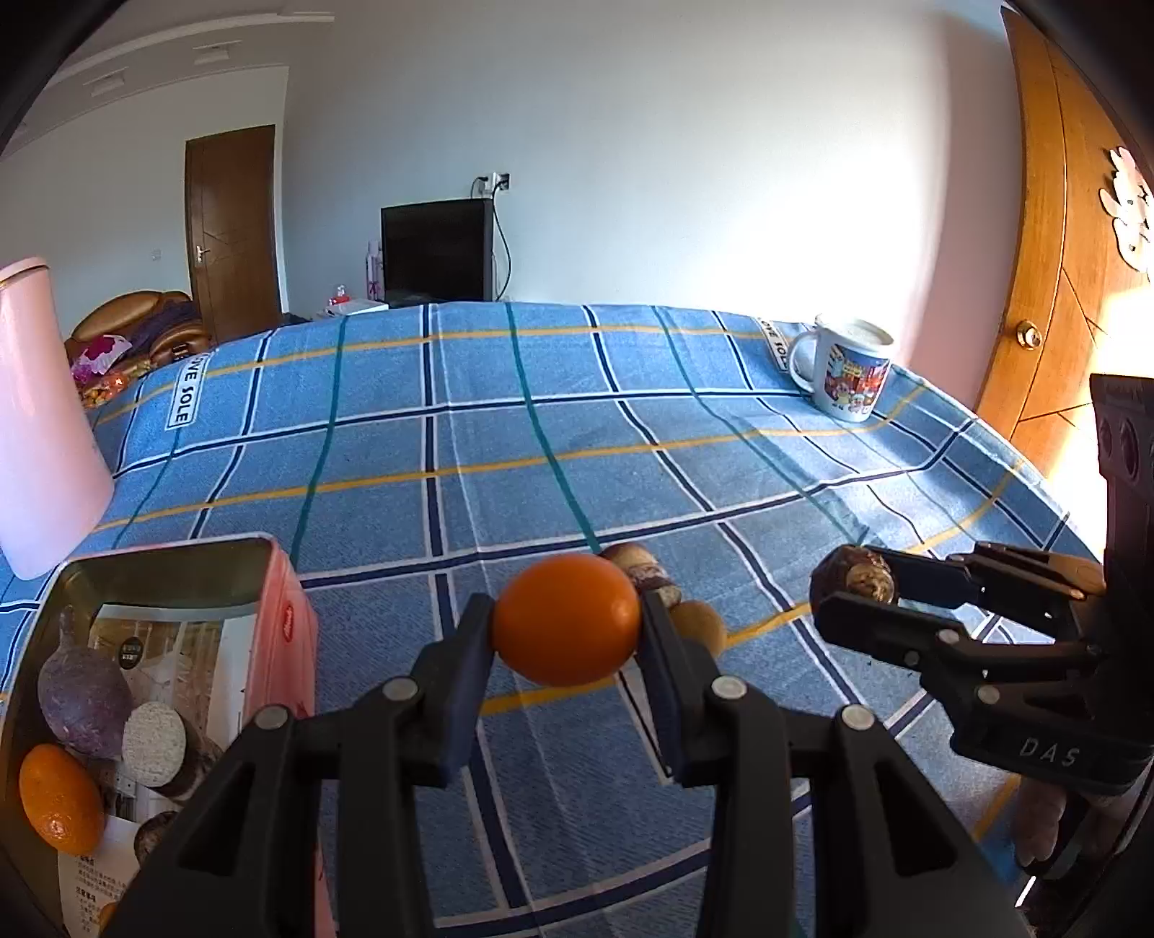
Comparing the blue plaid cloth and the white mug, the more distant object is the white mug.
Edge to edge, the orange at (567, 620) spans 3.6 cm.
